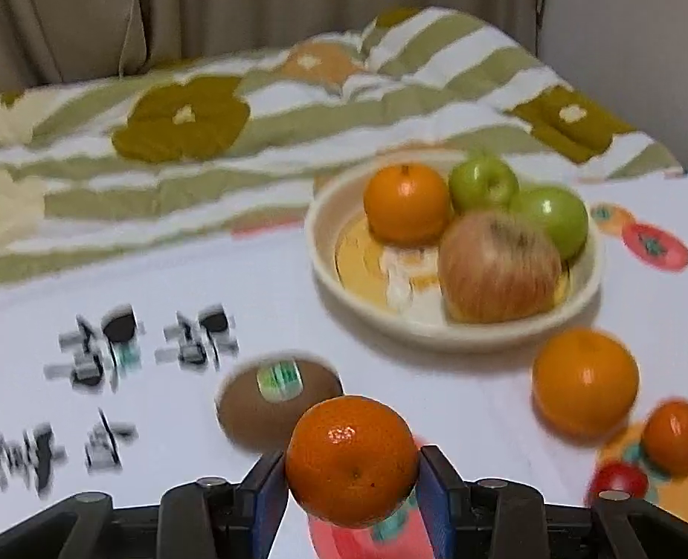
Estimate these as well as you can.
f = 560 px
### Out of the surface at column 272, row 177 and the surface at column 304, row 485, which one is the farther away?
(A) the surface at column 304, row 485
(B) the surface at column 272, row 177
(B) the surface at column 272, row 177

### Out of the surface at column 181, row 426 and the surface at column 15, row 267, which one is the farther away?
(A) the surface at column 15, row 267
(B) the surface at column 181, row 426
(A) the surface at column 15, row 267

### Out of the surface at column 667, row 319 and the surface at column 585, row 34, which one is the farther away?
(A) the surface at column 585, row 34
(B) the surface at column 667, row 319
(A) the surface at column 585, row 34

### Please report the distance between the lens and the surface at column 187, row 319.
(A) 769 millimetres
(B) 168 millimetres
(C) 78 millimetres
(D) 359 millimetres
(D) 359 millimetres

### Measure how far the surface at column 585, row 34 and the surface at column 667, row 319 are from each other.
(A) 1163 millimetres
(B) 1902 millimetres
(A) 1163 millimetres

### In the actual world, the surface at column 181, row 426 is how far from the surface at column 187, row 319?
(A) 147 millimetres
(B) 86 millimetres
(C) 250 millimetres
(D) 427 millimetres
(B) 86 millimetres

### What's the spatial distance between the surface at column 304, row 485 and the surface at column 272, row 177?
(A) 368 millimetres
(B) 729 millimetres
(B) 729 millimetres

